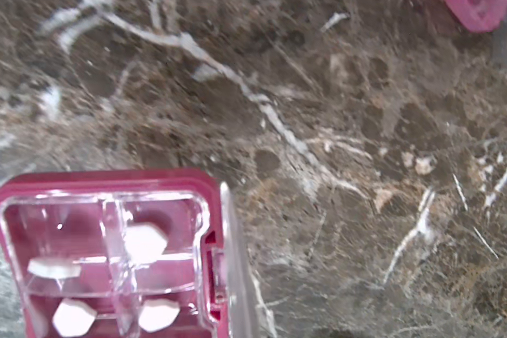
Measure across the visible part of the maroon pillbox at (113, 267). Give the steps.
Real span: about 6.5 cm
Edge pixels: (11, 272), (224, 262)
Apparent span = sqrt((224 - 11)^2 + (272 - 262)^2) = 213 px
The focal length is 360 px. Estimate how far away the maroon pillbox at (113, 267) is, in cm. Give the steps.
Depth = focal length * real span / apparent span = 360 * 6.5 / 213 = 11.0 cm
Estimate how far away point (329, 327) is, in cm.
25.3
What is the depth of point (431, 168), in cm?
24.6
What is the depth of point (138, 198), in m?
0.104
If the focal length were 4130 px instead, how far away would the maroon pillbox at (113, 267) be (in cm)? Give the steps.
Depth = focal length * real span / apparent span = 4130 * 6.5 / 213 = 126.0 cm
